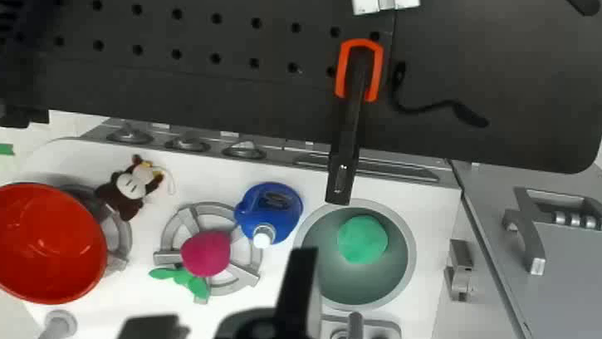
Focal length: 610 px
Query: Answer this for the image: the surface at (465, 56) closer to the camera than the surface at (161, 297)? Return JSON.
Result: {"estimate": true}
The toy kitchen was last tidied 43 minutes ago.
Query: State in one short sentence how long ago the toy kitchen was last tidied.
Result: It was last tidied 43 minutes ago.
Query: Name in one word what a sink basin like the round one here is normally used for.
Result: Washing
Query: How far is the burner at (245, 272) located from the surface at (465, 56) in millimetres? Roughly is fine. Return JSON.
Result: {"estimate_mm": 463}
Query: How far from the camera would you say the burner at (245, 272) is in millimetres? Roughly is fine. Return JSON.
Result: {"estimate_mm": 792}
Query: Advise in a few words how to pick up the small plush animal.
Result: Grip its soft body gently.
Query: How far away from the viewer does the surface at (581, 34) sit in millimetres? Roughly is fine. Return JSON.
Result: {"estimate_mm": 413}
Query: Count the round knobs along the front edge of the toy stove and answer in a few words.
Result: Three knobs.
